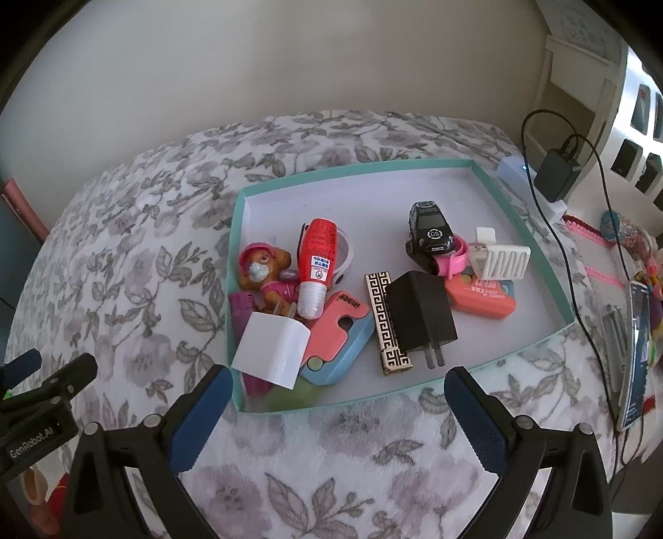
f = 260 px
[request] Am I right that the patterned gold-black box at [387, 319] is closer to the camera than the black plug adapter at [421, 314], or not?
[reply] no
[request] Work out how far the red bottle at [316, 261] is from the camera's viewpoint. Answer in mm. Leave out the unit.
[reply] 178
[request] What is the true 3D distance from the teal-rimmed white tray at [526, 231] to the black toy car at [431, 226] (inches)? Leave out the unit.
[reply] 5.0
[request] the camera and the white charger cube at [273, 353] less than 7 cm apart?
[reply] no
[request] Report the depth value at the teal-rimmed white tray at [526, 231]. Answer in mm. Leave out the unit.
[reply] 203
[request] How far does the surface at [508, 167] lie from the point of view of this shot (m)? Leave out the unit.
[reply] 0.265
